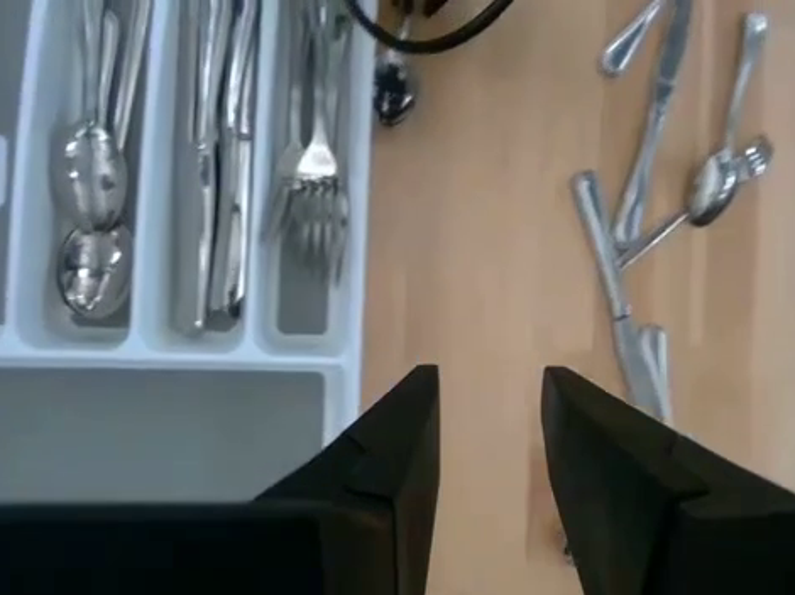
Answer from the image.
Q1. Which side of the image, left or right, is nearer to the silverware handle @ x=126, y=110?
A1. Left

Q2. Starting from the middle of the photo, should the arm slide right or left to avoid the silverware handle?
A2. Right

